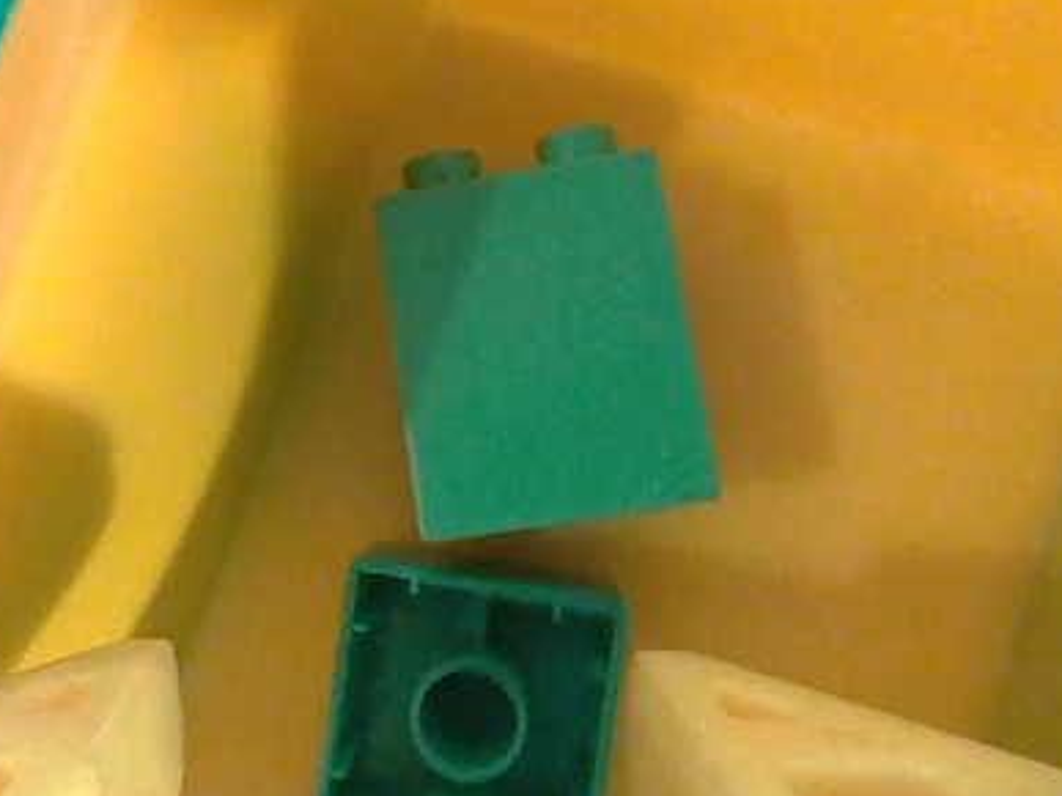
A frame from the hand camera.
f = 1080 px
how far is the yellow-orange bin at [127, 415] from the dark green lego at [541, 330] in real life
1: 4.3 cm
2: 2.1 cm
1
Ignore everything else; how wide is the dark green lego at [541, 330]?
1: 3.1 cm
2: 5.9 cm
1
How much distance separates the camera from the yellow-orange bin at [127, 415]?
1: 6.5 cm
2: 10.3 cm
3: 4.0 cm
2
